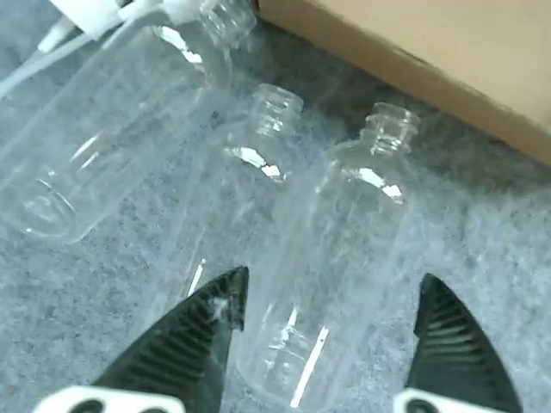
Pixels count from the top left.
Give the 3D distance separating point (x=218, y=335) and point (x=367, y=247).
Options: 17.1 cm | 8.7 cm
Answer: 8.7 cm
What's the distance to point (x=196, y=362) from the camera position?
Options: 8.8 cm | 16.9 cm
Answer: 8.8 cm
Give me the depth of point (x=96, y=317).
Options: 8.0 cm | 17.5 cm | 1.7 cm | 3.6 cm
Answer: 17.5 cm
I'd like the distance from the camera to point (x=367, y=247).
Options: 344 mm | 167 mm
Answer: 167 mm
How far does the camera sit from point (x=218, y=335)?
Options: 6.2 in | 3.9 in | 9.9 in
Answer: 3.9 in
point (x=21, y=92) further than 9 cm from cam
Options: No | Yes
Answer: Yes
